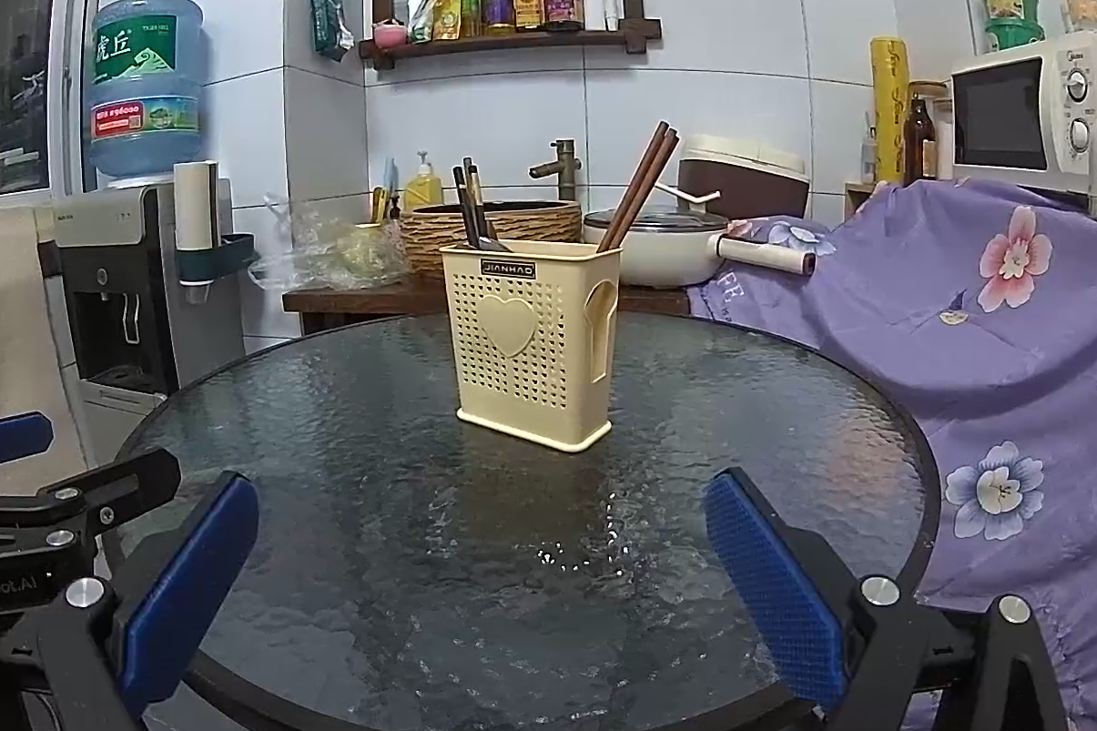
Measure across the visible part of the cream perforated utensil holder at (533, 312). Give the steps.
Actual size ≈ 13.7 cm
Opposite edges: (454, 342), (613, 349)
Apparent size = √((613 - 454)² + (349 - 342)²) = 159 px
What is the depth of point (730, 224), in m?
1.06
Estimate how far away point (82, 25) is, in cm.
98.0
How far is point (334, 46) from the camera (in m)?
1.16
